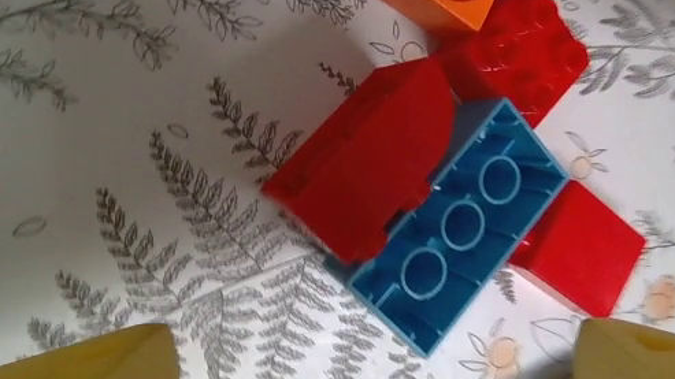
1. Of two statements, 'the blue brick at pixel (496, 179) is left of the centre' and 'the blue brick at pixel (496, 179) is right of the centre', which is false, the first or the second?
The first.
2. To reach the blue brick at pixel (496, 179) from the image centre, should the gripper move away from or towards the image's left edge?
Away from.
